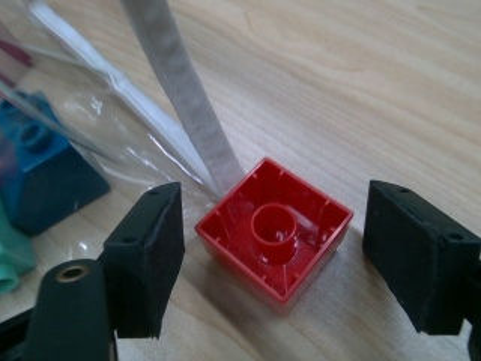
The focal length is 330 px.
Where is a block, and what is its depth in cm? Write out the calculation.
Pixel: (50, 184)
Opposite edges: (2, 196), (65, 137)
Size in the image = sqrt((65 - 2)^2 + (196 - 137)^2) = 86 px
Real size ≈ 2.9 cm
Depth = focal length * real size / size in the image = 330 * 2.9 / 86 = 11.1 cm
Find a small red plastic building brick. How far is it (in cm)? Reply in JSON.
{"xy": [271, 230], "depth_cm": 8.7}
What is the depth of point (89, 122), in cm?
14.7
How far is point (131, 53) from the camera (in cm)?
17.3
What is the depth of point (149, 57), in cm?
8.3
